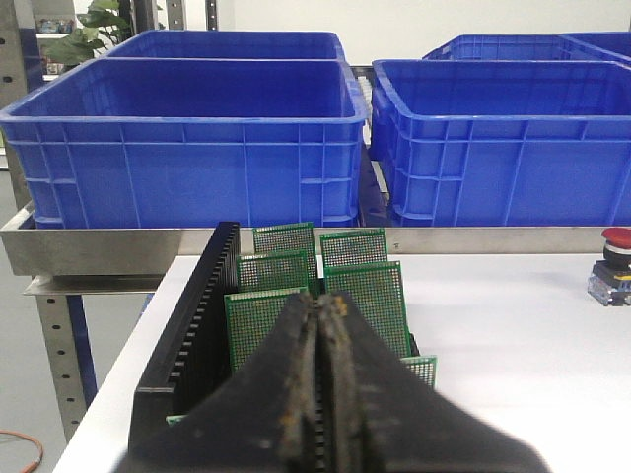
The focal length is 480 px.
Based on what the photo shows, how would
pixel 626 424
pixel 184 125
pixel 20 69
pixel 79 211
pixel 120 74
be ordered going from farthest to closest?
pixel 120 74 → pixel 20 69 → pixel 79 211 → pixel 184 125 → pixel 626 424

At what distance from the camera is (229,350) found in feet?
1.224

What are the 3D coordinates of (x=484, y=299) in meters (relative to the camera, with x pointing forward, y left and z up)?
(0.508, -0.175, -0.086)

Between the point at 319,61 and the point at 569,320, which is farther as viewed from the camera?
the point at 319,61

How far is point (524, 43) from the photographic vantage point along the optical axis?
1.457 metres

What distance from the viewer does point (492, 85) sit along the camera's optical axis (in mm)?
778

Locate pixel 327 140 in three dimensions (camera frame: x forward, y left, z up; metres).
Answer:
(0.531, -0.013, 0.083)

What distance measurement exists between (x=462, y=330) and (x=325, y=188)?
215mm

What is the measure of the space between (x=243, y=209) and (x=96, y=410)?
0.270 m

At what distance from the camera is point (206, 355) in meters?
0.316

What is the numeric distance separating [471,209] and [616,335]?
0.201 meters

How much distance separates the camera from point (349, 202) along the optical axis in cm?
57.7

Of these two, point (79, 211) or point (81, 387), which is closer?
point (79, 211)

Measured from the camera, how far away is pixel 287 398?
69mm

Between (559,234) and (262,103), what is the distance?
478 mm

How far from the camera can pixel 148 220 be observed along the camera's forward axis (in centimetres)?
57.6

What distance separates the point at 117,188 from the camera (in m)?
0.555

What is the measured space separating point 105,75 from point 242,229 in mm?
376

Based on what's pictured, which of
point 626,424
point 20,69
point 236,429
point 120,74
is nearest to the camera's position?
point 236,429

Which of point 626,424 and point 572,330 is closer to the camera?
point 626,424

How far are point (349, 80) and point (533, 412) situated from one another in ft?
1.477

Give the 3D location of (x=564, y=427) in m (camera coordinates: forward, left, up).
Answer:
(0.348, -0.176, -0.149)

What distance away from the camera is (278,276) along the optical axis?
15.64 inches
